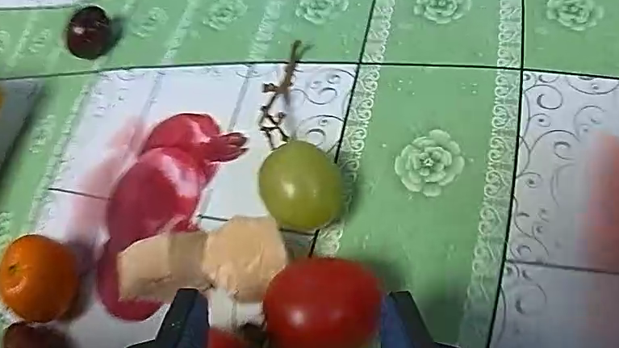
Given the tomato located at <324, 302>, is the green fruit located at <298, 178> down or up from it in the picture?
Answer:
Up.
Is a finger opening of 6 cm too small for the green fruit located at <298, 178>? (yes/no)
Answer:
No.
